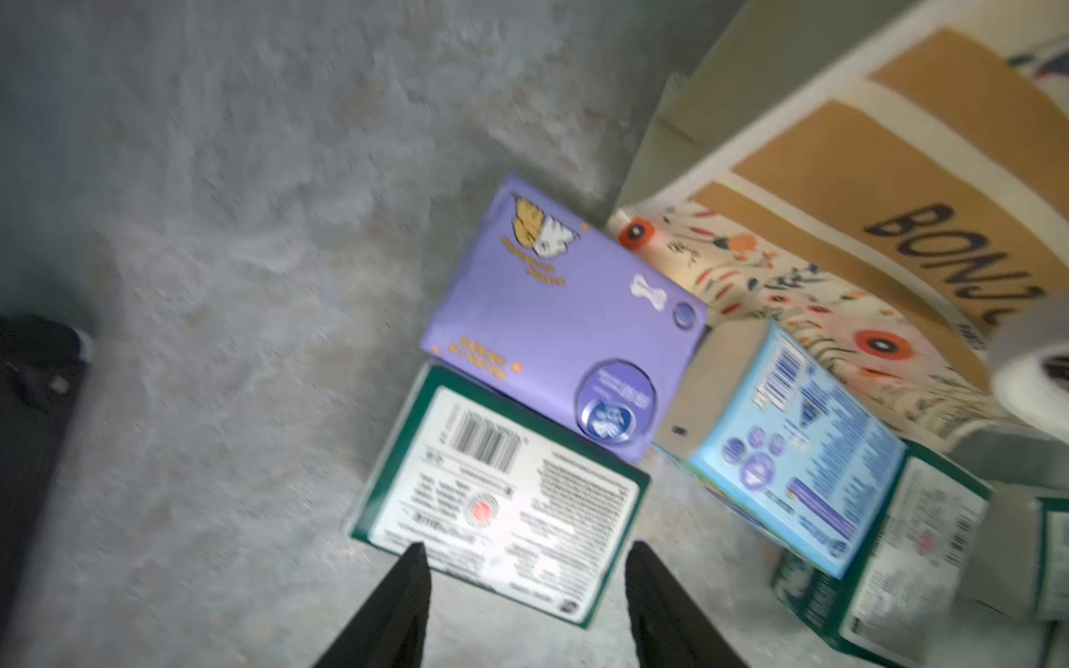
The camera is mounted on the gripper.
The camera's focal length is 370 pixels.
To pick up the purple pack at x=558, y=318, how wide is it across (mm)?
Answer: about 94 millimeters
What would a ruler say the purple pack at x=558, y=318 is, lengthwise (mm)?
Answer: about 132 millimeters
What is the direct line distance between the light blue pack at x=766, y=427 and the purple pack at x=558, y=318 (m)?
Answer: about 0.141 meters
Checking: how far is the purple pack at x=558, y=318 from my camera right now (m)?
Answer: about 0.196 meters
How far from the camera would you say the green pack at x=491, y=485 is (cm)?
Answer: about 19.1 centimeters
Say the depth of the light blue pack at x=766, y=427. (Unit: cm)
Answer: about 22.1 centimeters
